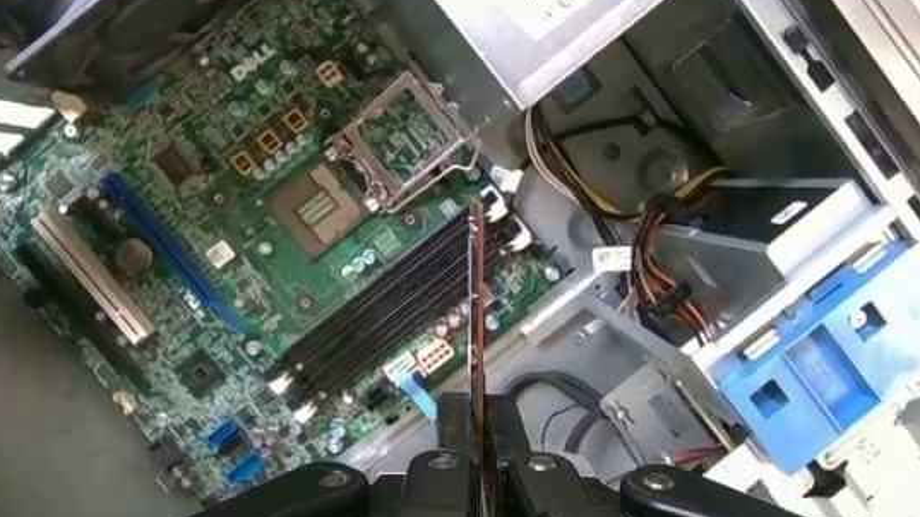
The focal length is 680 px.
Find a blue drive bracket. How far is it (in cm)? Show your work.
Location: (876, 322)
Opposite edges: (803, 300), (881, 402)
Size in pixels = sqrt((881 - 803)**2 + (402 - 300)**2) = 128 px
Actual size ~ 4.4 cm
Distance = focal length * actual size / size in pixels = 680 * 4.4 / 128 = 23.4 cm
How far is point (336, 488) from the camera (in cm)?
10.6
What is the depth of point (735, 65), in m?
0.237
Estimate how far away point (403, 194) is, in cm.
37.5
